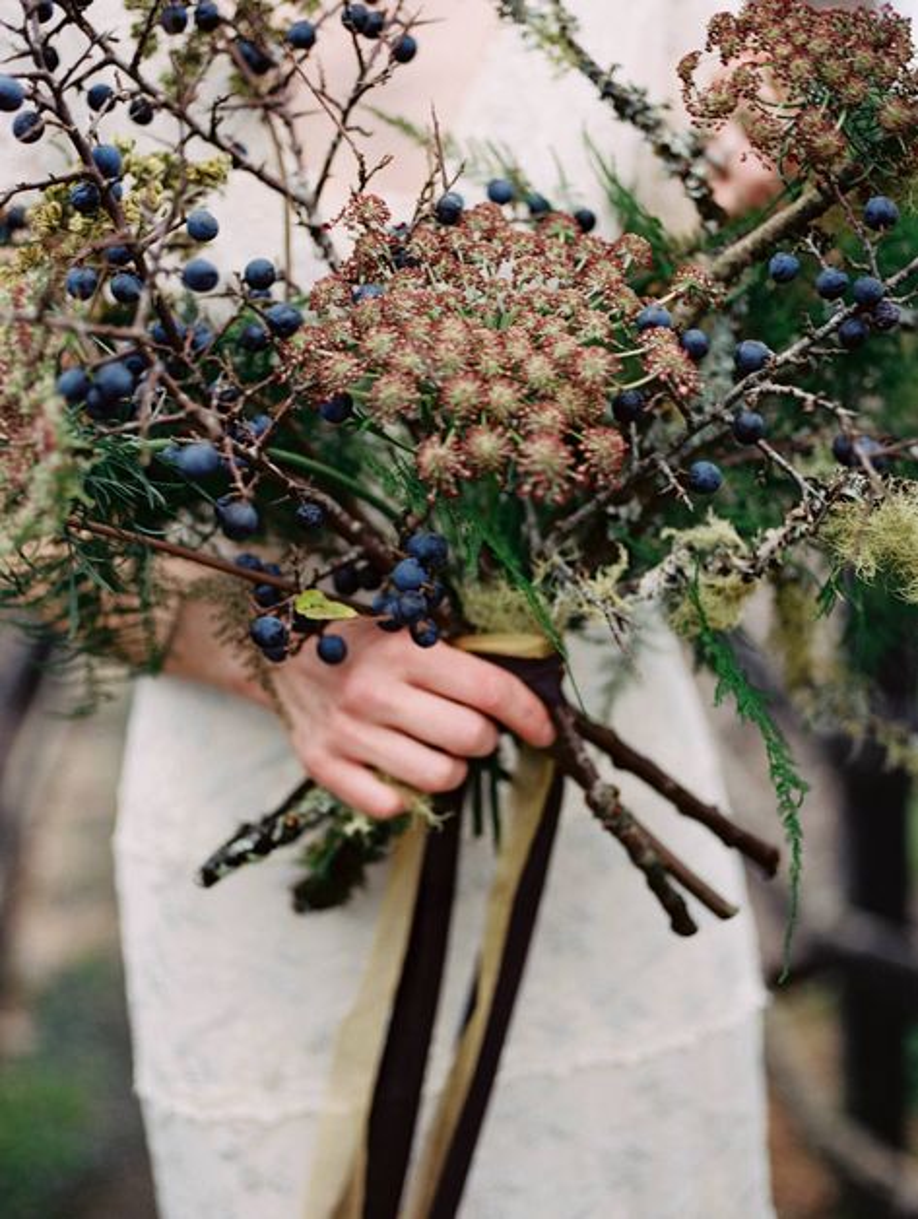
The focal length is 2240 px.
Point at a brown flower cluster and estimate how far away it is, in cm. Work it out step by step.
Pixel: (491, 344)
Opposite edges: (309, 305), (697, 391)
Span in pixels = sqrt((697 - 309)^2 + (391 - 305)^2) = 397 px
Physical span: about 15.0 cm
Depth = focal length * physical span / span in pixels = 2240 * 15.0 / 397 = 84.6 cm
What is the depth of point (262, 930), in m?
1.22
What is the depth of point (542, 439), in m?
0.82
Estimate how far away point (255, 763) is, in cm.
123.1
